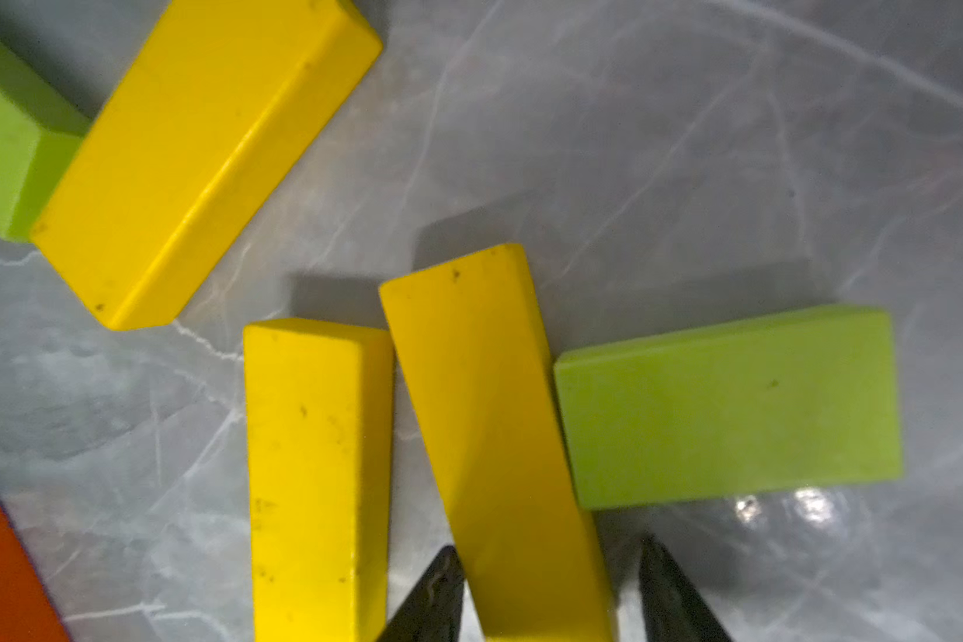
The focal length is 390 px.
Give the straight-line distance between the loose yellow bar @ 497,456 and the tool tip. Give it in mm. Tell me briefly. Roughly 33 mm.
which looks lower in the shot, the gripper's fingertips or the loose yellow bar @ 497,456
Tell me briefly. In the shot, the gripper's fingertips appear lower than the loose yellow bar @ 497,456.
